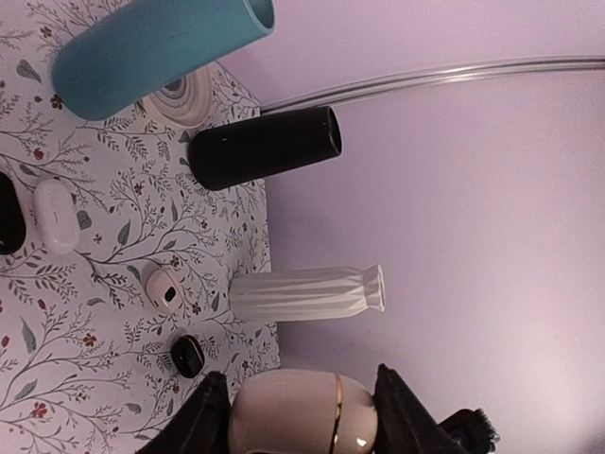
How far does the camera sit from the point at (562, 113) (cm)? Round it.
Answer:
55 centimetres
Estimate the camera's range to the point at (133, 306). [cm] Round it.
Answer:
32 centimetres
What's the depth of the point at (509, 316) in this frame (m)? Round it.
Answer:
0.55 metres
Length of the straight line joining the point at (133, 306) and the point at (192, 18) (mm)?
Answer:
290 millimetres
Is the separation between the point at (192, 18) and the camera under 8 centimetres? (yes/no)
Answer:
no
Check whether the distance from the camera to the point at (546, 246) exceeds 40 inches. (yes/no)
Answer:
no
